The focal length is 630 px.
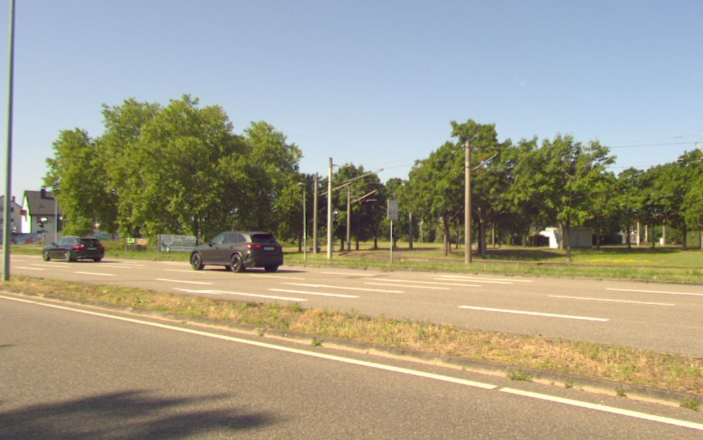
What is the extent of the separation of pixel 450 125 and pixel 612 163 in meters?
13.3

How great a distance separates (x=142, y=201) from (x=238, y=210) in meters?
8.50

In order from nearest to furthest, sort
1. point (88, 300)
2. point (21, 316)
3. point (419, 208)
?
point (21, 316), point (88, 300), point (419, 208)

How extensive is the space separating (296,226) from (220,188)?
1944 cm

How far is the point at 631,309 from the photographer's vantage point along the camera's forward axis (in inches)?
490

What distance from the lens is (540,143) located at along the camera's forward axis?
42.6m

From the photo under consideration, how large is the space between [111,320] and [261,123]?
6746cm

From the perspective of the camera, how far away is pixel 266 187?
63.1 m

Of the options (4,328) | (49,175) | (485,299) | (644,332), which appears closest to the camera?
(644,332)

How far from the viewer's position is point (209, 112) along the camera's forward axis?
60.0 m

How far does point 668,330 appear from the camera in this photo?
30.4 ft

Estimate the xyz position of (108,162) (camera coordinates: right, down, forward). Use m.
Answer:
(-25.23, -5.85, 67.77)

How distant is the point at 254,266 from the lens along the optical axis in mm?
24902

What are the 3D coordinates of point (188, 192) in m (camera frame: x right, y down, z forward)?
(-14.60, -2.44, 57.85)

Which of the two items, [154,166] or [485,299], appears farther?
[154,166]

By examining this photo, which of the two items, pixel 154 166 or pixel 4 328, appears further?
pixel 154 166

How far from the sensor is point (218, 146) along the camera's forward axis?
6518cm

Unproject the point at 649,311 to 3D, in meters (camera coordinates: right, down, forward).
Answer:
(5.98, 1.77, 12.28)

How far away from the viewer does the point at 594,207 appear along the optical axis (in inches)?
1621

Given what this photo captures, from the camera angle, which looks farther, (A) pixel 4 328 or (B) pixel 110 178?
(B) pixel 110 178

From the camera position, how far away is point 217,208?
61.9 meters

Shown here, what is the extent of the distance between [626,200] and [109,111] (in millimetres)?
60733

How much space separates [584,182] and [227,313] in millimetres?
33708
